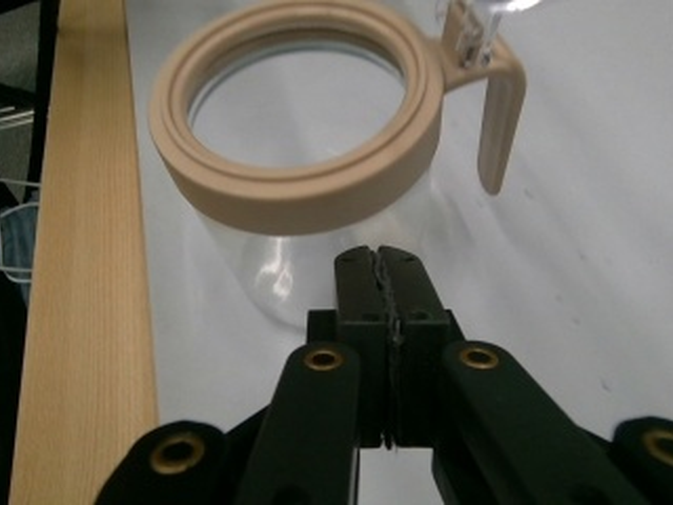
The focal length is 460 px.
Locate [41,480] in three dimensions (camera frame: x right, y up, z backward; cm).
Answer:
(-11.3, -8.8, -17.4)

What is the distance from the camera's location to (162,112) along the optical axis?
0.390 feet

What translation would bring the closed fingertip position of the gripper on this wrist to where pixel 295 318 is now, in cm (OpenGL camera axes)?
(-2.5, -1.9, -6.5)

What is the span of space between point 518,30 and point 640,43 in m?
0.065

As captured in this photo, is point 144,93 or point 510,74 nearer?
point 510,74

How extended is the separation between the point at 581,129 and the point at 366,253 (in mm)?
175

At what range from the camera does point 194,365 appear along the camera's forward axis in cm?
18.3

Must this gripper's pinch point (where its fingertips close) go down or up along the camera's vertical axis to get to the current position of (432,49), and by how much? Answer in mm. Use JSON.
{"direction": "up", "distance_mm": 62}

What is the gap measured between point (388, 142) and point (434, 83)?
23 mm

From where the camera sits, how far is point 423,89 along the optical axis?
11.4 cm

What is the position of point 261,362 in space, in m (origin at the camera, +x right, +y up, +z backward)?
(-0.030, -0.044, -0.181)

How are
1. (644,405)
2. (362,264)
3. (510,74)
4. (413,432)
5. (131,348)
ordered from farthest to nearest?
1. (131,348)
2. (644,405)
3. (510,74)
4. (362,264)
5. (413,432)

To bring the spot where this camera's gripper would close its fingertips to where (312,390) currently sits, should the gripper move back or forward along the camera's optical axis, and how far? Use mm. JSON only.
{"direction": "back", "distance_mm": 49}

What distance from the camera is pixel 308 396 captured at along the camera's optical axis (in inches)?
2.45

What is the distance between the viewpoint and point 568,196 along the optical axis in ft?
0.676

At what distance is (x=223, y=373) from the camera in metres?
0.180

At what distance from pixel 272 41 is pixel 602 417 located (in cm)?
16.9

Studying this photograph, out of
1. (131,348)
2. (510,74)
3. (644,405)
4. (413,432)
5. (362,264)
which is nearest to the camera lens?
(413,432)

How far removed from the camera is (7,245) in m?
0.272

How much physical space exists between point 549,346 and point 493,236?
5.1 cm

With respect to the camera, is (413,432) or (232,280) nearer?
(413,432)

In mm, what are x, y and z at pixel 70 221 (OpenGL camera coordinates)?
(-133, 15, -228)

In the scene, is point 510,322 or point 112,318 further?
point 112,318

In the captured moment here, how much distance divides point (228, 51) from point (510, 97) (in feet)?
0.277

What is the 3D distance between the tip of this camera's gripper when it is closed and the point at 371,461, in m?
0.082

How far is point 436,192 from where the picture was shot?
0.214 meters

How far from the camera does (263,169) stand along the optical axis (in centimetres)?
10.7
